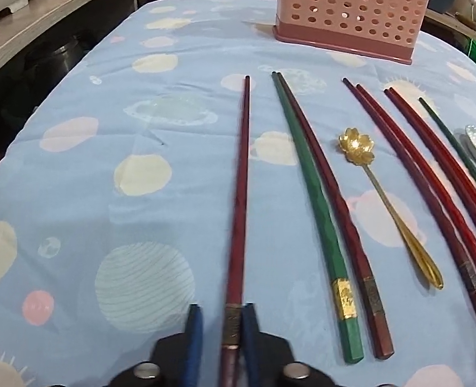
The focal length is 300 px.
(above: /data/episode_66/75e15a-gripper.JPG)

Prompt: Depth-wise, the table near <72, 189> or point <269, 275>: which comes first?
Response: point <269, 275>

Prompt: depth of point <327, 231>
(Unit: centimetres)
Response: 15.2 centimetres

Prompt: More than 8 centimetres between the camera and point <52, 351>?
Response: yes

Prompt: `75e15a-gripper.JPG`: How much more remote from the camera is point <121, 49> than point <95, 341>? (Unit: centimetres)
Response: 19.3 centimetres

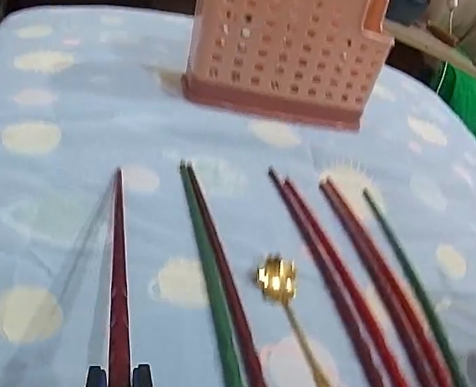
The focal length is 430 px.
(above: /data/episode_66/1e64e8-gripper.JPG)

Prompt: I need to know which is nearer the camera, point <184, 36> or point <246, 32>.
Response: point <246, 32>

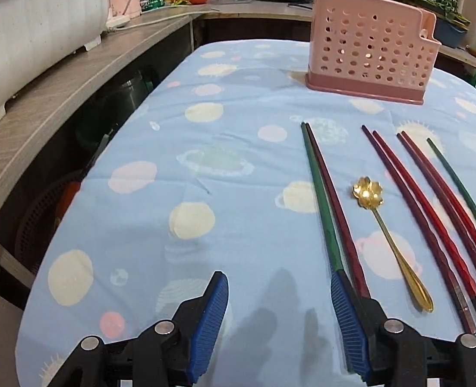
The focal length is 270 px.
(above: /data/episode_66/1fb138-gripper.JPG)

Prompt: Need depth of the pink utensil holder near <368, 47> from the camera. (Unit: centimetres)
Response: 27.8 centimetres

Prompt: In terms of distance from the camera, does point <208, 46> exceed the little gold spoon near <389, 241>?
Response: yes

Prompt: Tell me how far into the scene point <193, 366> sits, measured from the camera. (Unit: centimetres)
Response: 6.6 centimetres

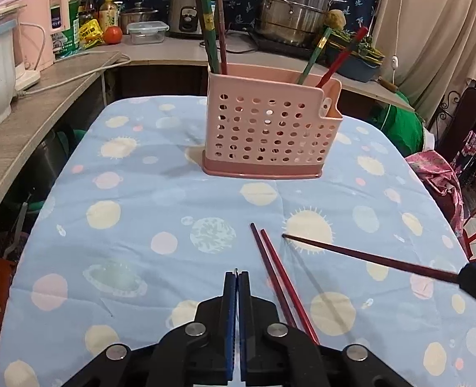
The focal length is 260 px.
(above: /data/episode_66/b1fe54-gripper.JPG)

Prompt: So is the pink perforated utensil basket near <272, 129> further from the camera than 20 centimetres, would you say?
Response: yes

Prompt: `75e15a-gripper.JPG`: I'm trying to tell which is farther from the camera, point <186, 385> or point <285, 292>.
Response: point <285, 292>

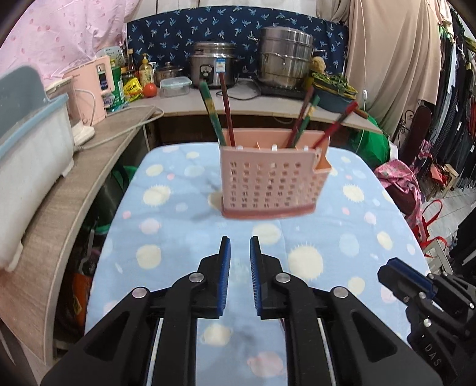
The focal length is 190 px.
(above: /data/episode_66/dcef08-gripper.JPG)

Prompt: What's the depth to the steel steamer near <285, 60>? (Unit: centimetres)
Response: 68.0 centimetres

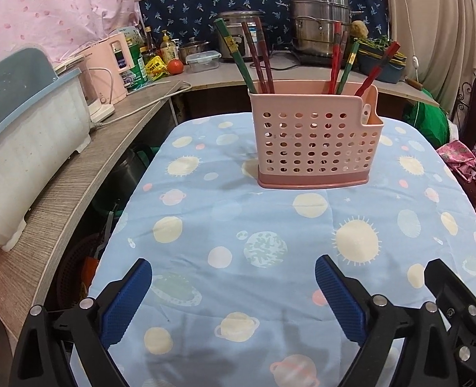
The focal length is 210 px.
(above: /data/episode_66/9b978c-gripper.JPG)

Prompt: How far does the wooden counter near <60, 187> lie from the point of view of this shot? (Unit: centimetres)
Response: 28.8 centimetres

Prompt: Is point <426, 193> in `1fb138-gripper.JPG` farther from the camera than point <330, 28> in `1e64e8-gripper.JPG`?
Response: no

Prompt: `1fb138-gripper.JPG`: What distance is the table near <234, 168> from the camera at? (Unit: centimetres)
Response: 23.3 centimetres

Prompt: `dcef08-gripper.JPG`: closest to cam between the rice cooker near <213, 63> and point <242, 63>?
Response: the rice cooker near <213, 63>

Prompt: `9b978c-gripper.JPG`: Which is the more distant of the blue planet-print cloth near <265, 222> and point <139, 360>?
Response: the blue planet-print cloth near <265, 222>

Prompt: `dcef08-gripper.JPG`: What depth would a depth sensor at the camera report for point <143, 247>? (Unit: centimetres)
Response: 28.5 centimetres

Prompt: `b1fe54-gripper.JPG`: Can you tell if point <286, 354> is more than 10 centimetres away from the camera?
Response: no

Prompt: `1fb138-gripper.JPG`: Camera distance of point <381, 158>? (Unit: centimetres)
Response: 23.3 centimetres

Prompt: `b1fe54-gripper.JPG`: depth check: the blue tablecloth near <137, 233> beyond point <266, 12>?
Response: no

